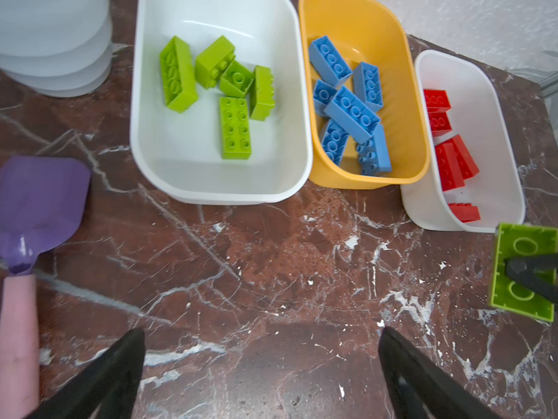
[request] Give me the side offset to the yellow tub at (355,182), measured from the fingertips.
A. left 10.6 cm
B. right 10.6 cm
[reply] B
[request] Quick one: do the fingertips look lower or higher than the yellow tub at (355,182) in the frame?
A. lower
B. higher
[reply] A
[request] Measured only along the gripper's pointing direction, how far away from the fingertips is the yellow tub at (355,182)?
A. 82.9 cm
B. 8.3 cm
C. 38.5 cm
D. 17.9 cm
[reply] D
